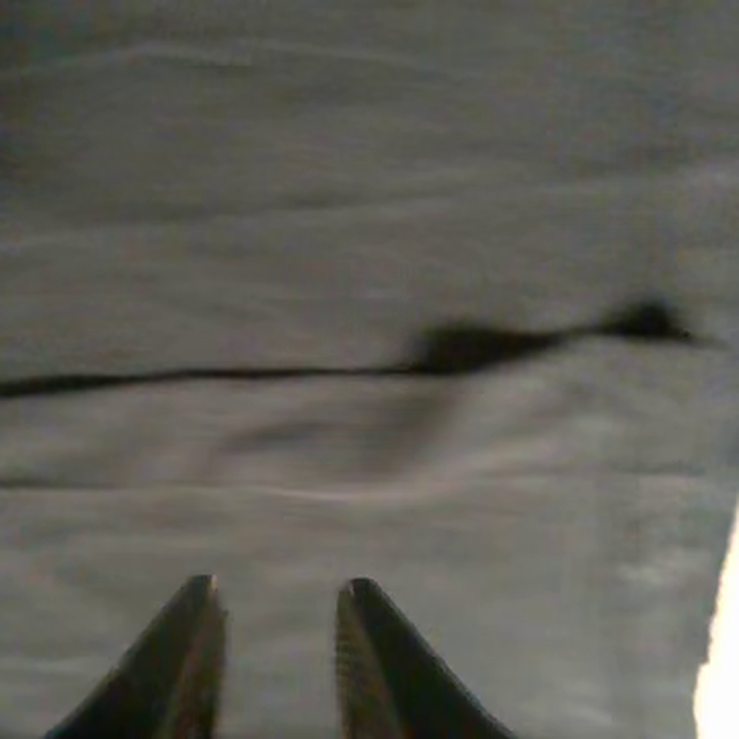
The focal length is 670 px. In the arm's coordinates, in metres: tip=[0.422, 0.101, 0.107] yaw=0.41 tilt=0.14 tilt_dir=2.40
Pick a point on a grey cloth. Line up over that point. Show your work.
Grey cloth: pixel (181, 196)
Where the gripper would land: (300, 372)
Gap right in the image: about -0.034 m
Gap up in the image: about 0.052 m
Image right, in the arm's axes = (cos(yaw), sin(yaw)) = (cos(0.41), sin(0.41)) = (0.917, 0.399)
Image up, in the arm's axes = (-sin(yaw), cos(yaw)) = (-0.399, 0.917)
Move = gap right * image right + gap up * image up = -0.034 * (0.917, 0.399) + 0.052 * (-0.399, 0.917) = (-0.052, 0.034) m
New position = tip + move = (0.422, 0.101) + (-0.052, 0.034) = (0.370, 0.135) m
Length of the move = sqrt((-0.052)^2 + 0.034^2) = 0.062 m
Lined up already (within 0.02 m)? 0.062 >= 0.02, so no
